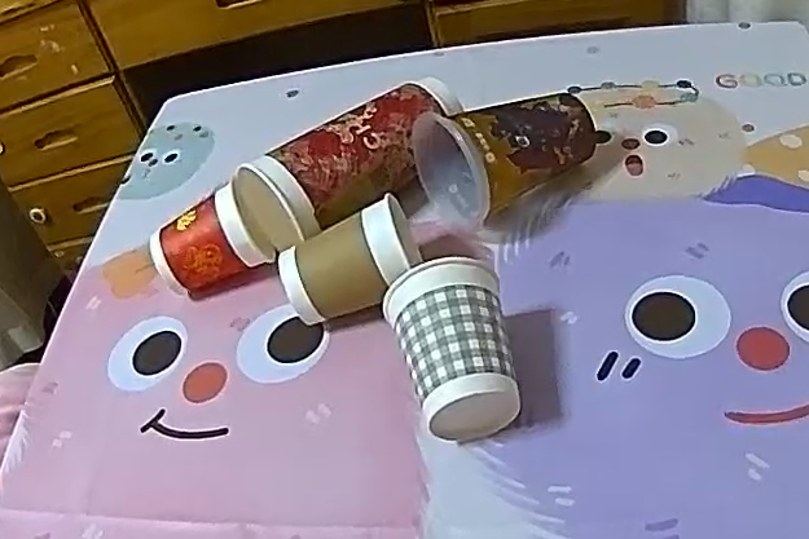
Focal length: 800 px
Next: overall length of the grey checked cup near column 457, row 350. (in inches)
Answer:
4.7 inches
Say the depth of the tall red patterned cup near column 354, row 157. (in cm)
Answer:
62.7 centimetres
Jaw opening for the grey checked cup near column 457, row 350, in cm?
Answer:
6.6 centimetres
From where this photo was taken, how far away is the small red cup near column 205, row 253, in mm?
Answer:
623 millimetres
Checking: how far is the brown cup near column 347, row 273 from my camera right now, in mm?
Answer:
569 millimetres
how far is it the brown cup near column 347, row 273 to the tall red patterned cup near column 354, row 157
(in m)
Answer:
0.117 metres
